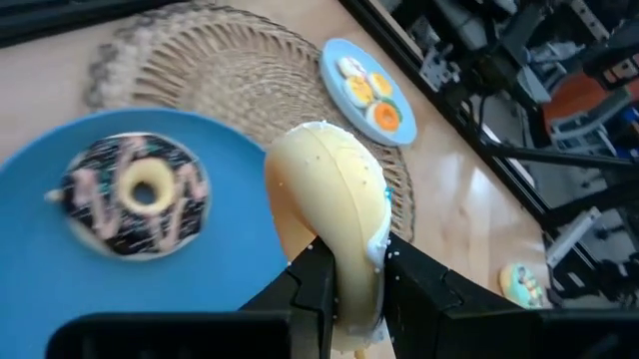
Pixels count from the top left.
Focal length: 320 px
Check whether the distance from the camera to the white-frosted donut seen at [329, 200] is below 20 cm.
yes

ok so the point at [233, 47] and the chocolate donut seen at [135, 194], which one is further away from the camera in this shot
point at [233, 47]

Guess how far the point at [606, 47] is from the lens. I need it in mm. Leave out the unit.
371

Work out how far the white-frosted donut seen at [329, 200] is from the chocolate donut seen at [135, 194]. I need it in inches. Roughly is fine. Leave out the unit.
6

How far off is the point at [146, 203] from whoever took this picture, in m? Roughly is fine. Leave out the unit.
0.20

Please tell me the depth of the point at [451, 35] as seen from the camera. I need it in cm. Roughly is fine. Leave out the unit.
84

